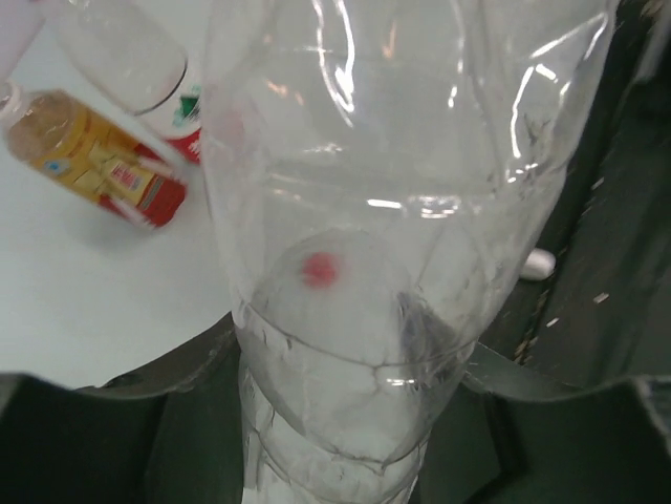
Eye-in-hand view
Relative to the spot at (636, 483), how far back does the spot at (113, 253) sit? In cm, please. Number only.
=> 39.4
What distance is there between the spot at (65, 251) and the spot at (70, 361)? In cm, please. Number only.
=> 12.4
Compare the spot at (214, 333) with the spot at (65, 251): which one is closer to the camera?
=> spot at (214, 333)
What's the length of the vector from the spot at (27, 362) to the spot at (113, 253)? In cm, please. Number only.
=> 14.2
Please determine whether the spot at (64, 195) is closer to the camera than the spot at (70, 361).
=> nope
How far away does the spot at (27, 362) sit from the point where this was shot? In cm, please. Number only.
=> 42.1
